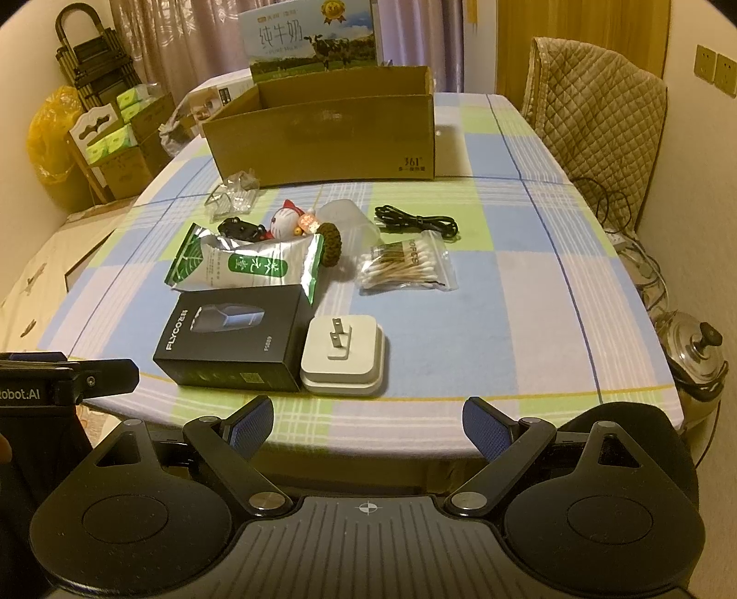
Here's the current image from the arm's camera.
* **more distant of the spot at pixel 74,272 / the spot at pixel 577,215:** spot at pixel 74,272
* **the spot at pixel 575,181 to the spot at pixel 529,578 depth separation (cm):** 75
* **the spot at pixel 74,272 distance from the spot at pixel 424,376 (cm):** 105
